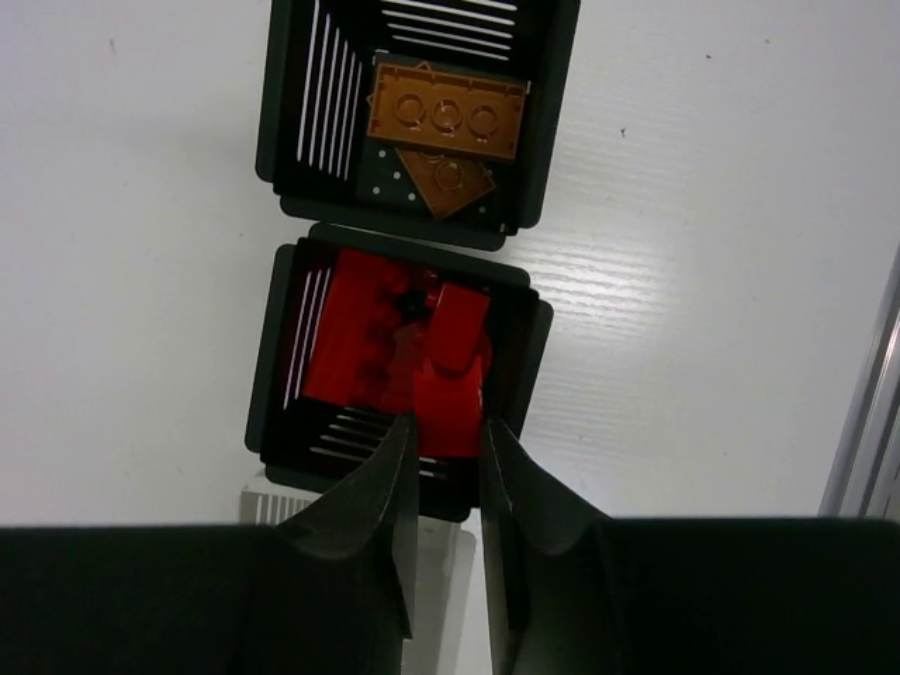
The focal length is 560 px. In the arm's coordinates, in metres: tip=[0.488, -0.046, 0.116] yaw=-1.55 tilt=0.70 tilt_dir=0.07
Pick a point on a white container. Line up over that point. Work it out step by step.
White container: pixel (267, 497)
Spot straight below the gripper: (449, 424)
Offset right in the picture ≈ -0.063 m
Offset up in the picture ≈ -0.036 m
Picture right, in the arm's axes = (cos(yaw), sin(yaw)) = (cos(-1.55), sin(-1.55)) = (0.021, -1.000)
Picture up, in the arm's axes = (-sin(yaw), cos(yaw)) = (1.000, 0.021)
Move = offset right × picture right + offset up × picture up = -0.063 × (0.021, -1.000) + (-0.036) × (1.000, 0.021) = (-0.037, 0.062) m
Goal = tip + move = (0.488, -0.046) + (-0.037, 0.062) = (0.451, 0.016) m
Distance to move = √((-0.037)² + 0.062²) = 0.072 m
Lined up before moving (within 0.02 m)? 0.072 ≥ 0.02, so no
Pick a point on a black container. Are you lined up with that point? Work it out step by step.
Black container: pixel (270, 359)
Spot straight below the gripper: (449, 424)
Offset right in the picture ≈ -0.058 m
Offset up in the picture ≈ 0.013 m
Picture right, in the arm's axes = (cos(yaw), sin(yaw)) = (cos(-1.55), sin(-1.55)) = (0.021, -1.000)
Picture up, in the arm's axes = (-sin(yaw), cos(yaw)) = (1.000, 0.021)
Move = offset right × picture right + offset up × picture up = -0.058 × (0.021, -1.000) + 0.013 × (1.000, 0.021) = (0.012, 0.058) m
Goal = tip + move = (0.488, -0.046) + (0.012, 0.058) = (0.500, 0.012) m
Distance to move = √(0.012² + 0.058²) = 0.059 m
Lined up (within 0.02 m)? 0.059 ≥ 0.02, so no
